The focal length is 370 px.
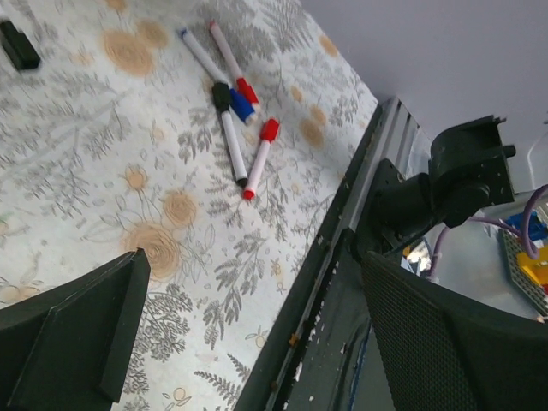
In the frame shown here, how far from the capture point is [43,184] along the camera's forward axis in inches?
8.45

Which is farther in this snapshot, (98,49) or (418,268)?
(418,268)

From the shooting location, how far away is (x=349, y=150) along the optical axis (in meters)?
0.486

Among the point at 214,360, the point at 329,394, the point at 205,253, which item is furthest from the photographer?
the point at 329,394

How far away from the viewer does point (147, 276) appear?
0.148 meters

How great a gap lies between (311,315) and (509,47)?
1.815ft

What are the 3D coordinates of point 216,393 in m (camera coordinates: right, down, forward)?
(-0.038, 0.122, 0.235)

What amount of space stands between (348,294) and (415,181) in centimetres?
15.3

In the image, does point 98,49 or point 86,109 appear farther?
point 98,49

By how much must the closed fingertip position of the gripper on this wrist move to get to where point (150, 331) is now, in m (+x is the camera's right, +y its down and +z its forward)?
(-0.067, 0.057, 0.073)

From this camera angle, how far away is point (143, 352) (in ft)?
0.704

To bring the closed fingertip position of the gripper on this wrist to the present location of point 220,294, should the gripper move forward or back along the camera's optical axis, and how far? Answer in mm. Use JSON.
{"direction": "forward", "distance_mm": 118}

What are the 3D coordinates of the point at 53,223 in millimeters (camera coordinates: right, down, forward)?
(-130, 10, 210)

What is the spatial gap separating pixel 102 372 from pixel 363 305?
0.308 m

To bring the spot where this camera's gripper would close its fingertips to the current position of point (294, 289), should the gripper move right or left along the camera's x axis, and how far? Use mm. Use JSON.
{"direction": "right", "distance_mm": 26}

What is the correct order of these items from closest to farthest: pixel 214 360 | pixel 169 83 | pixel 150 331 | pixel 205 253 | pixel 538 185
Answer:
1. pixel 150 331
2. pixel 214 360
3. pixel 205 253
4. pixel 169 83
5. pixel 538 185

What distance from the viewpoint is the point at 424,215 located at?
1.344 ft

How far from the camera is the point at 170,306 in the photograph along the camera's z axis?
9.36 inches

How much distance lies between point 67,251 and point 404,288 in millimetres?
189

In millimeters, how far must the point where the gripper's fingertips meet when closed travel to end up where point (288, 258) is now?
184

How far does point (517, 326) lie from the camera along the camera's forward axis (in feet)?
0.236

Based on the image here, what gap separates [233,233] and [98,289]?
0.653 ft

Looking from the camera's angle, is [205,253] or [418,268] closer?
[205,253]

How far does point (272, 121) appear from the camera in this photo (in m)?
0.379

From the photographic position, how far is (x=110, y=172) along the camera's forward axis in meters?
0.248

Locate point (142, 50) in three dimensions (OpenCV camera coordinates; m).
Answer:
(-0.114, -0.134, 0.313)

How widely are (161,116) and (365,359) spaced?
281 millimetres
